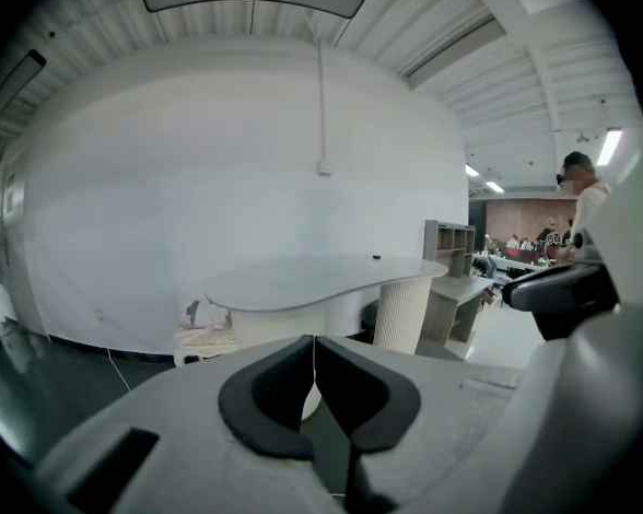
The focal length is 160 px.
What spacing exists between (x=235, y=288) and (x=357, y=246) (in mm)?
899

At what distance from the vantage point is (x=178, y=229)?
2.516ft

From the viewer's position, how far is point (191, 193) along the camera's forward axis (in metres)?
0.764

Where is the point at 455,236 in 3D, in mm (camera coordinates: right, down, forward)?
(1541, -233, 1625)

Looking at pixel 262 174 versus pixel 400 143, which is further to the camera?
pixel 400 143

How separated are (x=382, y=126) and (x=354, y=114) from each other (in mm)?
267

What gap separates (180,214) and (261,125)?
28.91 inches

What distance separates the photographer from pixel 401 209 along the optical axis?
1319 millimetres

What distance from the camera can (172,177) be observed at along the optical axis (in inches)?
27.58

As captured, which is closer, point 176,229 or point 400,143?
point 176,229

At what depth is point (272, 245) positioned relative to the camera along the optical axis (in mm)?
989

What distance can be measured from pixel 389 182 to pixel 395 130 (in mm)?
509

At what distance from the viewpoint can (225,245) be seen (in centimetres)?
88.6

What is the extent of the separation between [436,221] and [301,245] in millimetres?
1238

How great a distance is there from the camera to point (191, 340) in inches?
26.32

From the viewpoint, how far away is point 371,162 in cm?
114.5

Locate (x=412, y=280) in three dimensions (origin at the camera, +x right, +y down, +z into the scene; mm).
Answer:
(488, 125, 825)

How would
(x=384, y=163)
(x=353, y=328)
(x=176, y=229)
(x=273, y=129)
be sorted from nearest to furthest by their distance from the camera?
(x=176, y=229) < (x=273, y=129) < (x=384, y=163) < (x=353, y=328)

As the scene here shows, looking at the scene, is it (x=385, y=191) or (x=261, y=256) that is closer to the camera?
(x=261, y=256)

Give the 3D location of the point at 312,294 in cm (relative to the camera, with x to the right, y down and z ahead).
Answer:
(-2.8, 11.5, 49.6)

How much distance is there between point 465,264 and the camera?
1.737 meters

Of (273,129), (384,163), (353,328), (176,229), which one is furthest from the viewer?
(353,328)

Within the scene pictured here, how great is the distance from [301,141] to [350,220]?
62.7 cm
